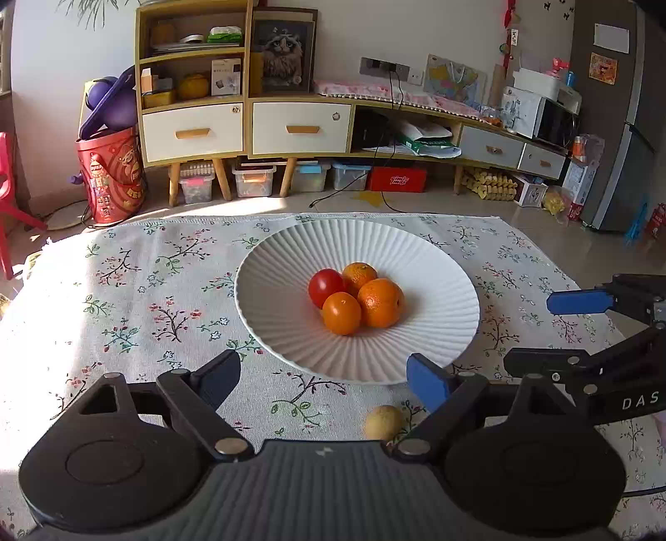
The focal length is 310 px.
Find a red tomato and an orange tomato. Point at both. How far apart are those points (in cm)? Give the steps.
Red tomato: at (327, 282), depth: about 25.8 cm
Orange tomato: at (341, 311), depth: about 23.5 cm
Gap across the image: about 2.4 cm
Depth gap = 25.8 - 23.5 = 2.3 cm
Straight-line distance = sqrt(gap across the image^2 + depth gap^2) = sqrt(2.4^2 + 2.3^2) = 3.3 cm
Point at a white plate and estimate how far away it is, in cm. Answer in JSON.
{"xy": [438, 326], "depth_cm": 24.4}
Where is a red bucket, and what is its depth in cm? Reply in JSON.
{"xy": [109, 158], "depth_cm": 84.0}
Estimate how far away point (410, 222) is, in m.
0.444
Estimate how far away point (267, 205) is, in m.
1.130
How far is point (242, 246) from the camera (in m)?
0.345
